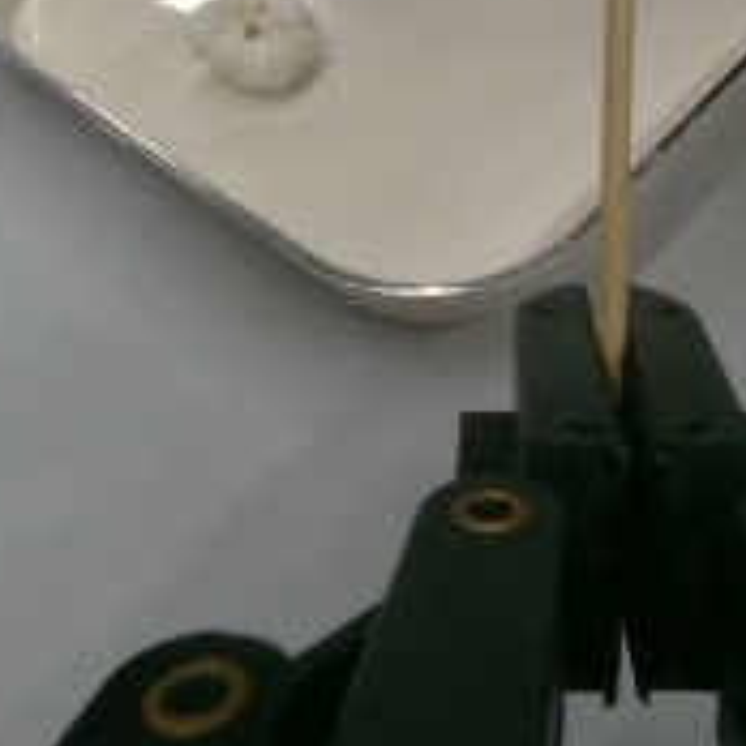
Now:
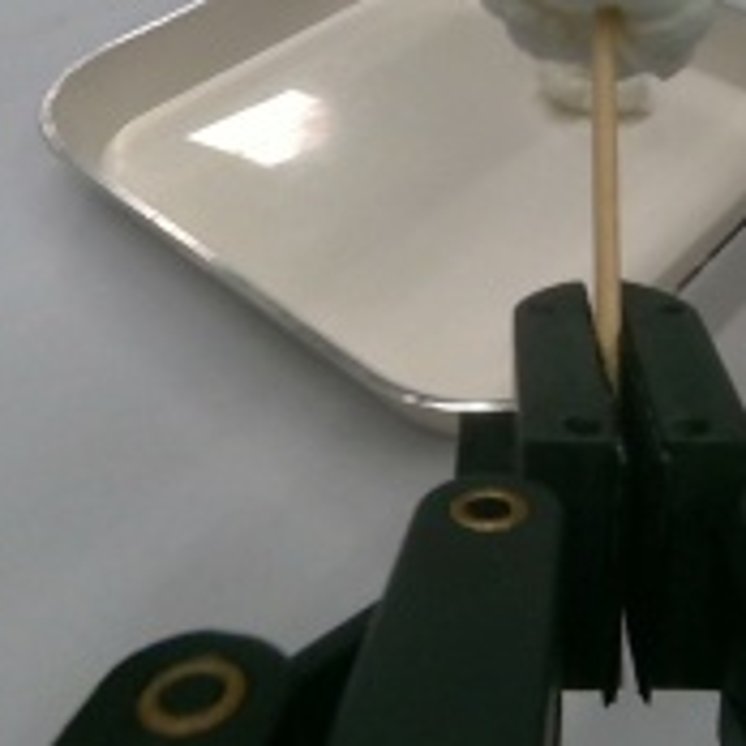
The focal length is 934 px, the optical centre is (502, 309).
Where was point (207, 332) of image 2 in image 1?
[139, 218]
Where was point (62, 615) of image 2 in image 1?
out of view
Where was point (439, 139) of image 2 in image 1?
out of view
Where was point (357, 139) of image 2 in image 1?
out of view
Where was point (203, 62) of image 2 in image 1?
out of view
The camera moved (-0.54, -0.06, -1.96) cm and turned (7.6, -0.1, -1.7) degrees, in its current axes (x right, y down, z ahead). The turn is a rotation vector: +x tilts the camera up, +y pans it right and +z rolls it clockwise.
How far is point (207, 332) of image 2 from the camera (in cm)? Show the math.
Same point in image 1: (139, 218)
Lens distortion: small
With the camera's turn undone = (139, 218) rotated by (-7.6, 0.1, 1.7) degrees = (144, 332)
Shift in x = 144 − 207 = -63 px
Pixels from centre = 144 − 502 = -358 px
Depth = (focal length × move right − pixels from centre × move ahead) / shift = (934 × (-0.54) − (-358) × (-1.96)) / (-63) = (-504.36 − 701.68) / (-63) = -1206.04 / (-63) = 19.1 cm
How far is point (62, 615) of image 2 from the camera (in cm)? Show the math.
Same point in image 1: out of view, so can't triangulate
Estimated depth ≈ 14.7 cm
